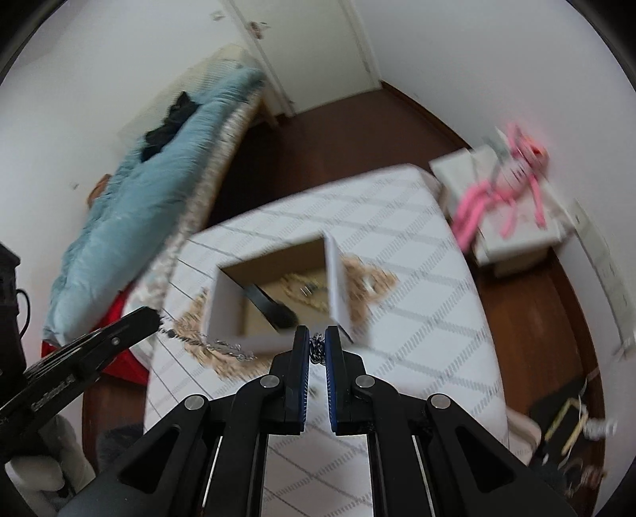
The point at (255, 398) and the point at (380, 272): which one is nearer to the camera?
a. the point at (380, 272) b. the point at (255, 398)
b. the point at (255, 398)
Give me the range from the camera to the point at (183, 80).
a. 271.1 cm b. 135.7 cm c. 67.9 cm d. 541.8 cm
b. 135.7 cm
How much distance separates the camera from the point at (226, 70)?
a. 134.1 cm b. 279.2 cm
a. 134.1 cm
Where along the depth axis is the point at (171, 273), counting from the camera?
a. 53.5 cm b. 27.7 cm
a. 53.5 cm
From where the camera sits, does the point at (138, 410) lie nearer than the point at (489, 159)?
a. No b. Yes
a. No
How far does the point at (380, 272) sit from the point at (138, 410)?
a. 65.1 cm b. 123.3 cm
b. 123.3 cm
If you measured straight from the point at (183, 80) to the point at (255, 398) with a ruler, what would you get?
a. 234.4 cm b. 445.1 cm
a. 234.4 cm
